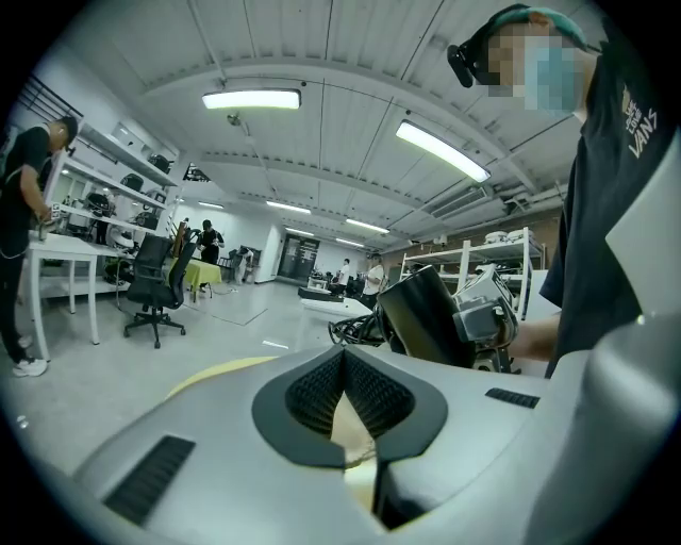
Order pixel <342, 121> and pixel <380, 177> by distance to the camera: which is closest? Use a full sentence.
In the depth comparison of pixel <342, 121> and pixel <380, 177>, the closer one is pixel <342, 121>.
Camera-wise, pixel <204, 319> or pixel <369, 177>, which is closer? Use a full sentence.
Of the two, pixel <204, 319> and pixel <369, 177>, the one nearest the camera is pixel <204, 319>.
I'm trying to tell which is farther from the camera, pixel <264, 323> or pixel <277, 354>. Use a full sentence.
Out of pixel <264, 323> and pixel <277, 354>, the one further from the camera is pixel <264, 323>.
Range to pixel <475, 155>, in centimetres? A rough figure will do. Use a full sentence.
Measured from the camera, pixel <475, 155> is 155 cm away.
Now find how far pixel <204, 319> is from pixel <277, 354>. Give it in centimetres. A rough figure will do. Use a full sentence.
The real-world distance between pixel <277, 354> and pixel <204, 319> is approximately 125 cm.
